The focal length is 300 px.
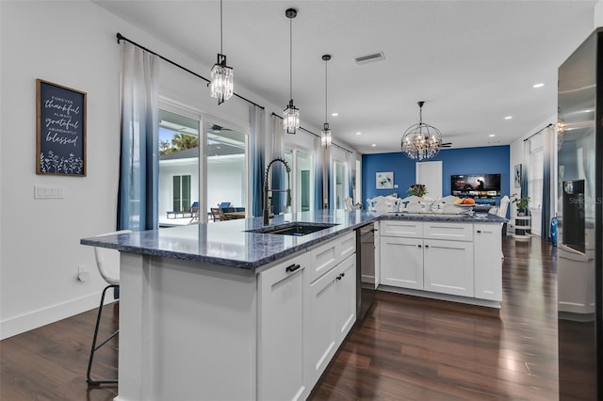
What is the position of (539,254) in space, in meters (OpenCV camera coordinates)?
(4.23, 0.96, 5.25)

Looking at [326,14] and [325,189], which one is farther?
[325,189]

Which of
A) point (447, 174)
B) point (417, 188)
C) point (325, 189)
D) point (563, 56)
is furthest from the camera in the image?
point (447, 174)

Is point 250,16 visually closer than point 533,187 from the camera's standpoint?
Yes

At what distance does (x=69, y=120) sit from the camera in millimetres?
2520

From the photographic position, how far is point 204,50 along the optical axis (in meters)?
3.55

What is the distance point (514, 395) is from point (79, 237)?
3.40 metres

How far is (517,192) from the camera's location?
921 centimetres

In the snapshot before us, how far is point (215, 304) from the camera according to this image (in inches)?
49.9

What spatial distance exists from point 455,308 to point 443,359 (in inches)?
42.7

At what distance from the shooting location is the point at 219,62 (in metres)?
2.03

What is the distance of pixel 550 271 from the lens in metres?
4.12

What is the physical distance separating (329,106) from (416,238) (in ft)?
11.2

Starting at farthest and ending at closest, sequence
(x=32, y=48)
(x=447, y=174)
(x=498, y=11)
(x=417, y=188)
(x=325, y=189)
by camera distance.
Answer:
(x=447, y=174) > (x=325, y=189) > (x=417, y=188) > (x=498, y=11) > (x=32, y=48)

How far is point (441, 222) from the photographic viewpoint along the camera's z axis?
3045mm

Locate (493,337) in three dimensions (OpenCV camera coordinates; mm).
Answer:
(1486, 1063, 2291)

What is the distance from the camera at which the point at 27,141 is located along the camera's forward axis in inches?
90.0

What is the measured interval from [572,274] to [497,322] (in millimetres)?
1659

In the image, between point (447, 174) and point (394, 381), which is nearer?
point (394, 381)

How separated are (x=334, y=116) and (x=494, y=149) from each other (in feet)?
23.1

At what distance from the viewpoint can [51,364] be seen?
6.08ft

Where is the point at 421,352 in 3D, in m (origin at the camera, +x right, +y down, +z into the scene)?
(0.84, 1.06, 2.06)

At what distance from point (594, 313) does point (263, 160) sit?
4.37 meters
